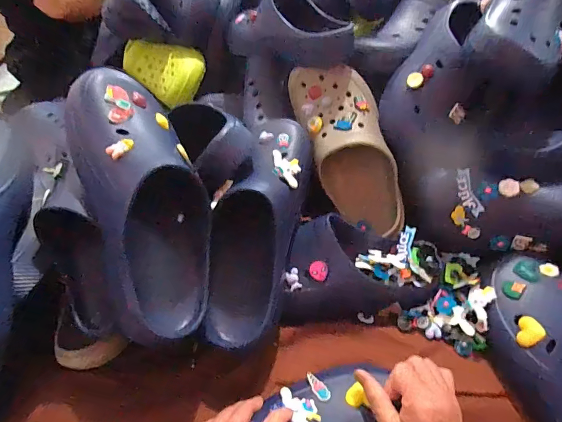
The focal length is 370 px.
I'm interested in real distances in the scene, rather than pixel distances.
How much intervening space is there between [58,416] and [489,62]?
0.678m

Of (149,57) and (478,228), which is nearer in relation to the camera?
(478,228)

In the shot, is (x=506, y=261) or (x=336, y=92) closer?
(x=506, y=261)

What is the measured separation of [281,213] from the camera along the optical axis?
431mm

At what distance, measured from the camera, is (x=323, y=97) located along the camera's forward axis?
540mm

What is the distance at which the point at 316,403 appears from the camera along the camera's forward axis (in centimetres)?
36.5

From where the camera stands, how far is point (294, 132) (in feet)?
1.704

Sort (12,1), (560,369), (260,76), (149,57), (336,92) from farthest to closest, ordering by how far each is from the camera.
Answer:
(12,1) → (149,57) → (260,76) → (336,92) → (560,369)

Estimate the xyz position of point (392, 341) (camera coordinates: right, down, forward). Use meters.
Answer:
(0.142, 0.166, 0.472)

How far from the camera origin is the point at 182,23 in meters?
0.661

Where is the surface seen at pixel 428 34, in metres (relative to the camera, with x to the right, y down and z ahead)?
(0.212, -0.254, 0.533)

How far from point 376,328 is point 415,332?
0.049 m

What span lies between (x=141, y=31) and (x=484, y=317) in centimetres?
74.5

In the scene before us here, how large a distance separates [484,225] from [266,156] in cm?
30.1

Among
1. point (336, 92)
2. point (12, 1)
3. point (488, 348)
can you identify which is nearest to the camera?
point (488, 348)

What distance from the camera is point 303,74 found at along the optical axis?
545 millimetres

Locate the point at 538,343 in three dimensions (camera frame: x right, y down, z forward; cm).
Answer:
(27.6, 14.2, 39.7)

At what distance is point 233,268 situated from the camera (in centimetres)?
47.8

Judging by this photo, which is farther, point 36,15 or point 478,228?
point 36,15

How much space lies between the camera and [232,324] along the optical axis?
481 millimetres

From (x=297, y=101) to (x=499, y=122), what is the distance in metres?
0.282

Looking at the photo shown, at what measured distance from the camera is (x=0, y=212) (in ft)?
1.283

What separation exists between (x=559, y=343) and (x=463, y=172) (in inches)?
8.63
